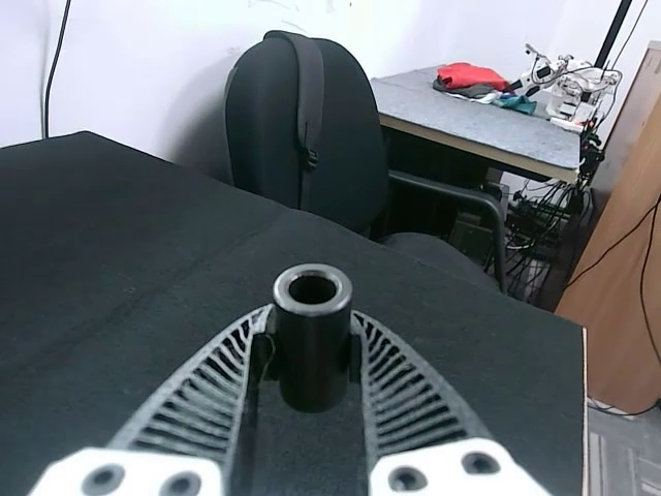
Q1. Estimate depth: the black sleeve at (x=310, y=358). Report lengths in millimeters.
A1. 117 millimetres

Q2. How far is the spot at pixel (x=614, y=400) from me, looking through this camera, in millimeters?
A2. 1508 millimetres

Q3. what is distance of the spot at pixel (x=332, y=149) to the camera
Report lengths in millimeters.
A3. 1039 millimetres

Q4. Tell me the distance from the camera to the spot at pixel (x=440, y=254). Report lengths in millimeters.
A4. 1005 millimetres

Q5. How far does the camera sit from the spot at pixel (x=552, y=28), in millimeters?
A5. 2215 millimetres

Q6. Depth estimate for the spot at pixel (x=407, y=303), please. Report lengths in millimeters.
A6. 394 millimetres

